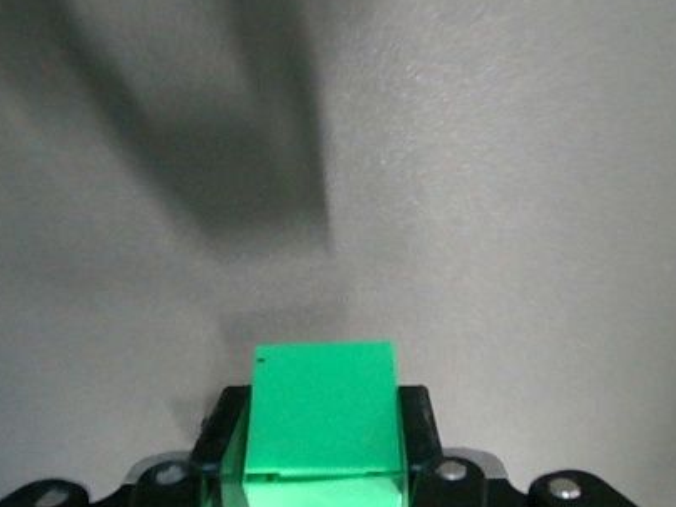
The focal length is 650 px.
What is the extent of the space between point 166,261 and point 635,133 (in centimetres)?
14.0

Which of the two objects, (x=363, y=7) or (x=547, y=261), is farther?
(x=547, y=261)

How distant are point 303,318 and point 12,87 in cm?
11.3

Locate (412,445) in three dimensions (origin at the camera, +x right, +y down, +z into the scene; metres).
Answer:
(0.015, 0.039, 0.134)

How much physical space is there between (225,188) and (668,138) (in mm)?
126

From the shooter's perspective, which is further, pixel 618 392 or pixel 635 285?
pixel 618 392

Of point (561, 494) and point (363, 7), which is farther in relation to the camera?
point (363, 7)

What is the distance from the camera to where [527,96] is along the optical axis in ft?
0.54

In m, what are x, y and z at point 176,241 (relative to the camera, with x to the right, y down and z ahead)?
(-0.047, -0.004, 0.190)

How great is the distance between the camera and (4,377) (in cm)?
23.0

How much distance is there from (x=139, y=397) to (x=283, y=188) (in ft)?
0.38

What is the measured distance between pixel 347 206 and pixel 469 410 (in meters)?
0.13

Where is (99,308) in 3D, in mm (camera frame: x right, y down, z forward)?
(-75, 17, 208)

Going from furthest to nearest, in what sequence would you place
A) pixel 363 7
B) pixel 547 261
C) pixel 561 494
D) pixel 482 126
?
1. pixel 547 261
2. pixel 482 126
3. pixel 363 7
4. pixel 561 494

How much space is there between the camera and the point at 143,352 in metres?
0.23

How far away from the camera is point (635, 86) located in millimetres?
164

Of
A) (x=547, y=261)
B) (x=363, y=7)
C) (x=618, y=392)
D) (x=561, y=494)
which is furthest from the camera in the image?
(x=618, y=392)

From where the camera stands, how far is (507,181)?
0.607 ft

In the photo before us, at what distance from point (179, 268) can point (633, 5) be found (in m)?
0.14

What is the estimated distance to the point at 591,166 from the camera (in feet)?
0.60

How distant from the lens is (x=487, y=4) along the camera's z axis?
14.4 centimetres

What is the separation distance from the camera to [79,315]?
0.21 metres

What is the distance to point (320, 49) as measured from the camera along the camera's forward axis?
0.15m
